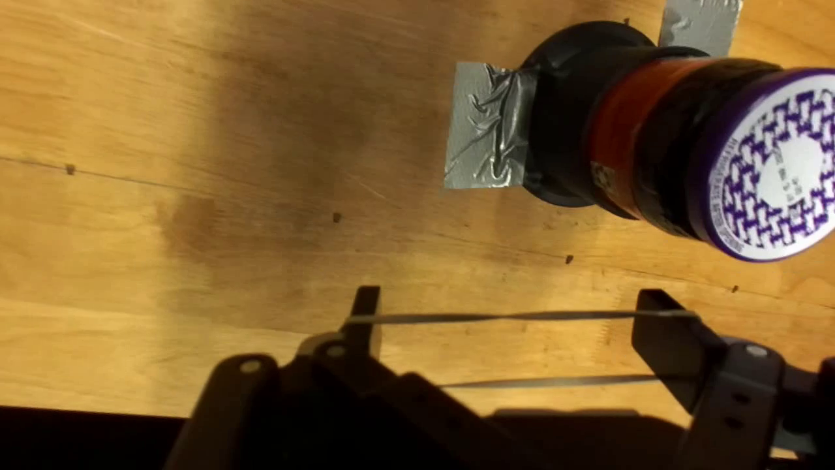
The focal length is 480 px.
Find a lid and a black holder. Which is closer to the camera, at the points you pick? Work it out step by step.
Lid: pixel (760, 178), depth ≈ 15.6 cm
Black holder: pixel (595, 51), depth ≈ 24.5 cm
Comparison: 15.6 < 24.5
Closer: lid
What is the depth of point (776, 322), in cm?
36.5
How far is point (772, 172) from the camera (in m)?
0.156
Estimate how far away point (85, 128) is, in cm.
23.0
